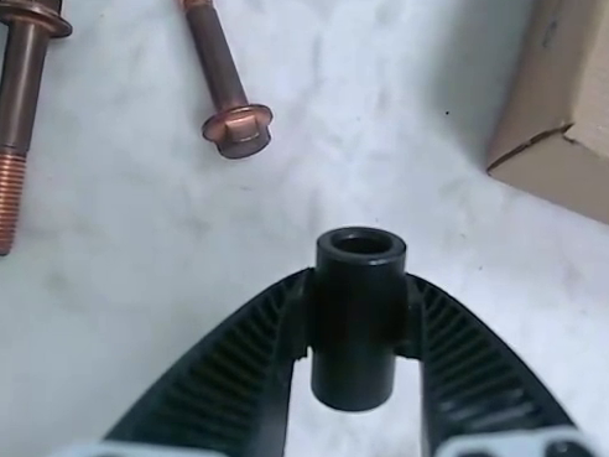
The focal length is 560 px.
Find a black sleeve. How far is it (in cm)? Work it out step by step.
Position in the image: (359, 322)
Edges: (356, 227), (356, 410)
Span in pixels = 410 − 227 = 183 px
True span ≈ 4.2 cm
Depth = focal length × true span / span in pixels = 560 × 4.2 / 183 = 12.9 cm
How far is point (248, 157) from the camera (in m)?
0.17
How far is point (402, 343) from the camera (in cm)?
12.3
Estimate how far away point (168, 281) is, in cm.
16.1
